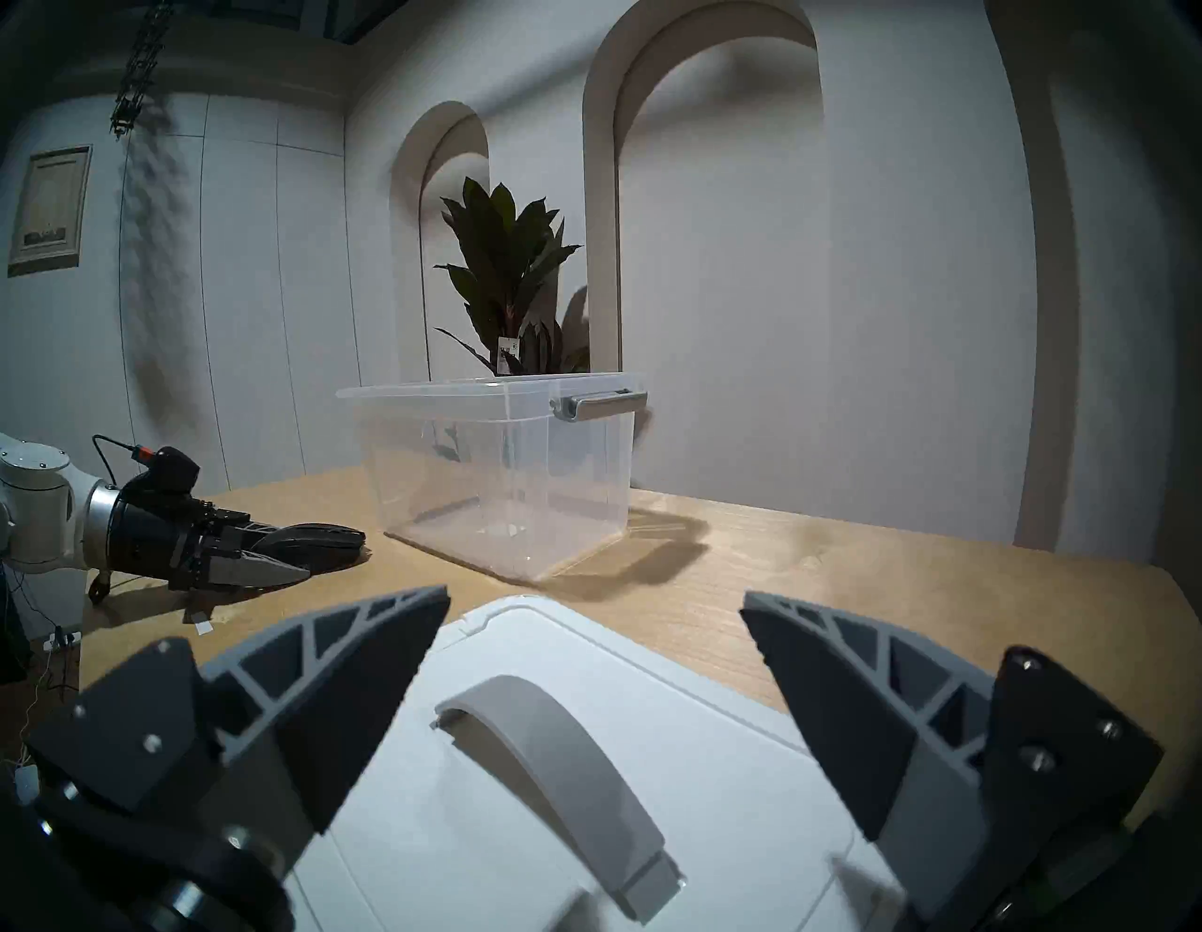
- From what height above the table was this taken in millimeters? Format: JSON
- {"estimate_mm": 158}
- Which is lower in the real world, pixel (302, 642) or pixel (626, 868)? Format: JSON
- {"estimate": "pixel (626, 868)"}
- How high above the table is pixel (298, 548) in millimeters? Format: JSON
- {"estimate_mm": 19}
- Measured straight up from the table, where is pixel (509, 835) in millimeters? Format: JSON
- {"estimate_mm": 0}
